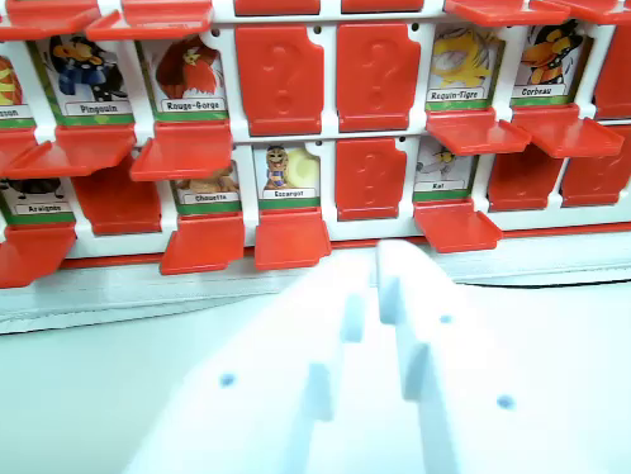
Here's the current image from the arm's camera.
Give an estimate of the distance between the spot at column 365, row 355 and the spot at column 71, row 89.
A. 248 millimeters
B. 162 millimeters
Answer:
B
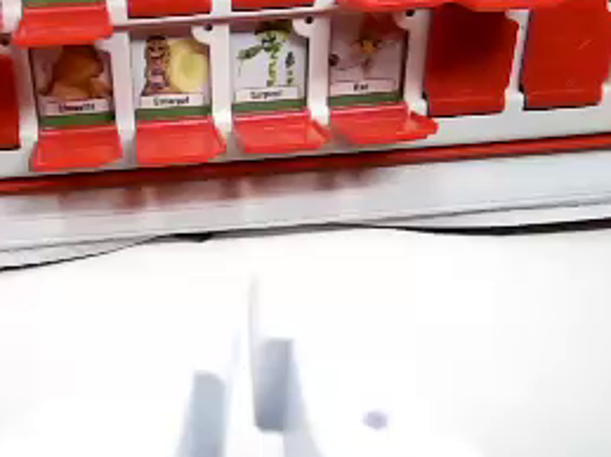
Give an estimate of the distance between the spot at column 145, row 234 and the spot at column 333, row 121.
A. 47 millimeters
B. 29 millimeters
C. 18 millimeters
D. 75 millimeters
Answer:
D
